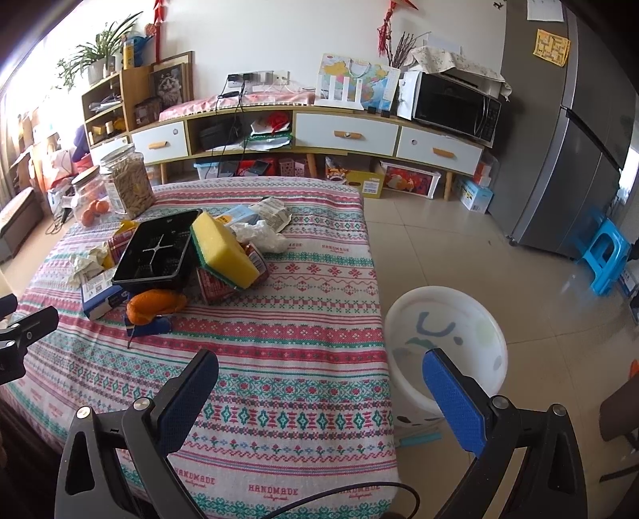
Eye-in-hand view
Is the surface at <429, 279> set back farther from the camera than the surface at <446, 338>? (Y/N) Y
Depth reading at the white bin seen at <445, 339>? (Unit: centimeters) Approximately 38 centimeters
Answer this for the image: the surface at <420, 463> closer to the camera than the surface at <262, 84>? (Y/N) Y
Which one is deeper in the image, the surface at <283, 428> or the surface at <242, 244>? The surface at <242, 244>
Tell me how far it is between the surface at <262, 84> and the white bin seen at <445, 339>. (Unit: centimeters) Approximately 137 centimeters
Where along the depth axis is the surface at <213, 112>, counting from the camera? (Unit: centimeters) Approximately 87 centimeters
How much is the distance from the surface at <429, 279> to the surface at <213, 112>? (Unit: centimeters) Approximately 117 centimeters
